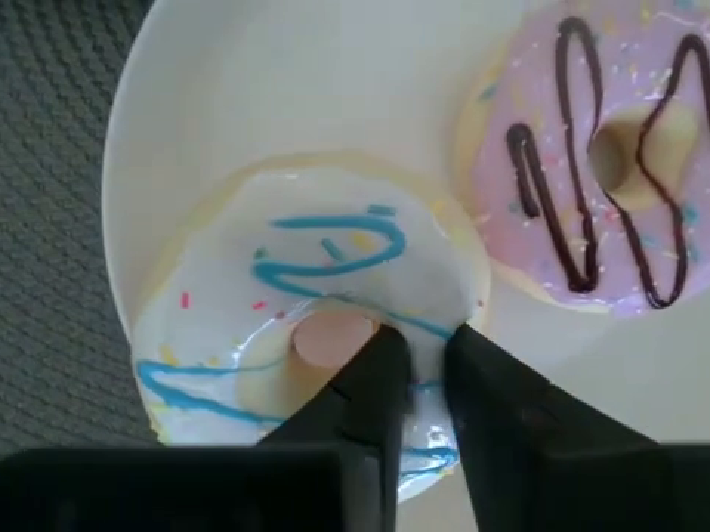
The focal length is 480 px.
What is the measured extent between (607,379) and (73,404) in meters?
0.17

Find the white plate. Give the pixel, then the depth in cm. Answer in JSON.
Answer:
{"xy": [286, 89], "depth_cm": 13.4}

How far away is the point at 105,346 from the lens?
0.493ft

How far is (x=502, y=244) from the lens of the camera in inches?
4.59

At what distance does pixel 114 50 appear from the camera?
14.2 cm

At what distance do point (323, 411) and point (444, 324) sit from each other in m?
0.04

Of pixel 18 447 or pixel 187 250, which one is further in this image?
pixel 18 447

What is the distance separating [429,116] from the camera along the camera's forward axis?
134 mm

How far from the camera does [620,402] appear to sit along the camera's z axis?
141 mm

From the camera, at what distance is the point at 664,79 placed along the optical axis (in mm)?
109

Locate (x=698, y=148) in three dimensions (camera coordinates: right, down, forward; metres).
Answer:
(0.084, -0.029, 0.111)

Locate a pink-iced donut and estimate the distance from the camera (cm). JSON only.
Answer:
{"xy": [623, 155], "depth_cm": 11.9}

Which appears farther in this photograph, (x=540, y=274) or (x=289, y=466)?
(x=540, y=274)

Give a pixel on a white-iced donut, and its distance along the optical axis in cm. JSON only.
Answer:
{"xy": [303, 319], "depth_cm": 10.5}

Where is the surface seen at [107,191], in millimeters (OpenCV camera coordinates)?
(-61, -18, 122)

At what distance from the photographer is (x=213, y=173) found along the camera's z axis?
0.13m

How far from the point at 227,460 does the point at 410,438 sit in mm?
78

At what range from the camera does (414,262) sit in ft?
0.32

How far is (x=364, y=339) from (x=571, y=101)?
74 mm

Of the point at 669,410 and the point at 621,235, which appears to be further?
the point at 669,410
